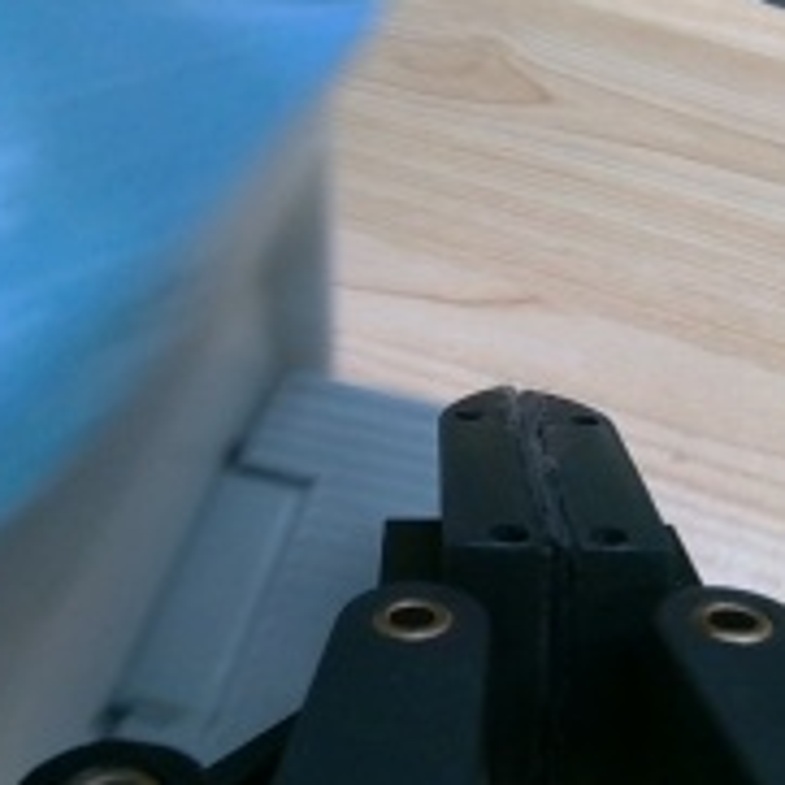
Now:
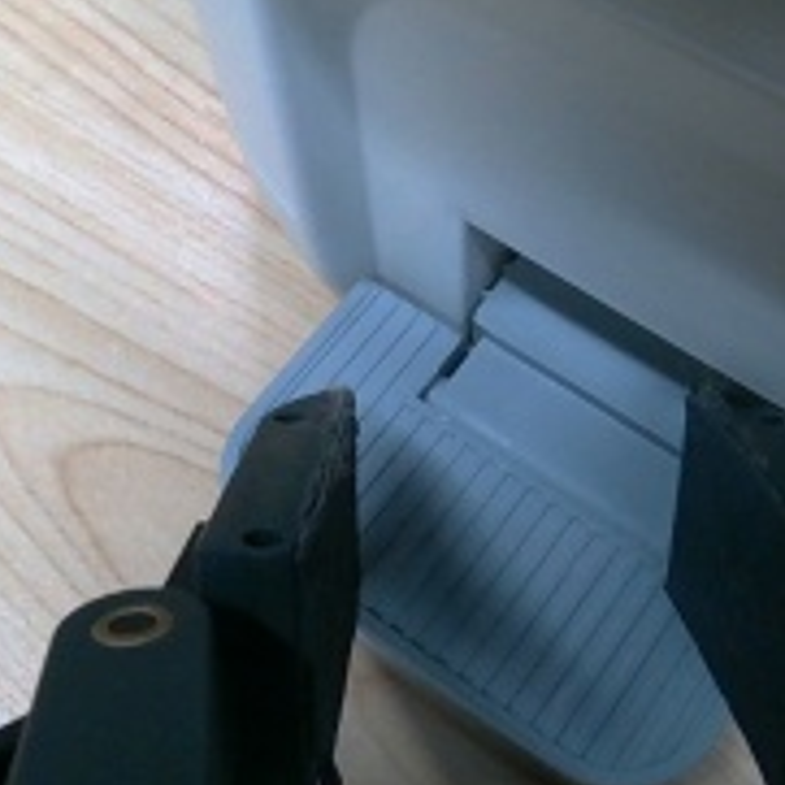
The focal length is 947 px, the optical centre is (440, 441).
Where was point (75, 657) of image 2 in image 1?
on the gripper
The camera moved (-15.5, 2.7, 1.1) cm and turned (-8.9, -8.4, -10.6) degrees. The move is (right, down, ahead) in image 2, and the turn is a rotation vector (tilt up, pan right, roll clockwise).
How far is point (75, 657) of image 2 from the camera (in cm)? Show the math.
In image 1: it moves with the camera, so can't triangulate
Depth by eye ≈ 6.5 cm
